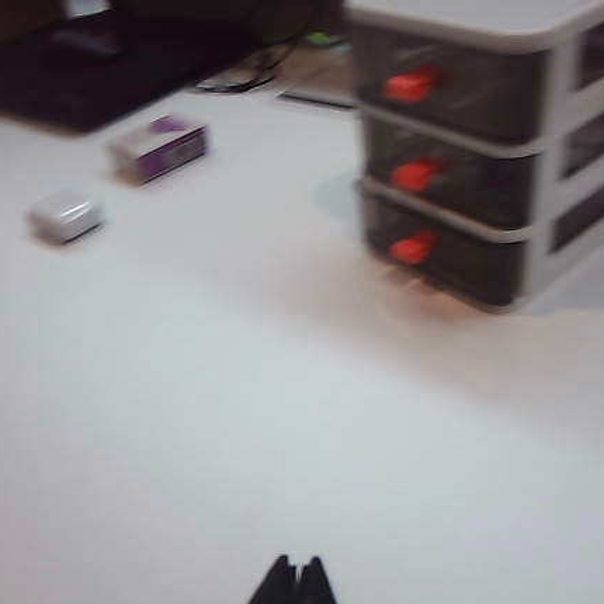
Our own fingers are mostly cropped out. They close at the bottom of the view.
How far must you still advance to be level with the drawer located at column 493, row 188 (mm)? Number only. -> 268
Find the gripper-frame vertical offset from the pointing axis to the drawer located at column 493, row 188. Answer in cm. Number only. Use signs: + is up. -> -2.9
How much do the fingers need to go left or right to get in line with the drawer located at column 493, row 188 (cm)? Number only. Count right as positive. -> 7.4
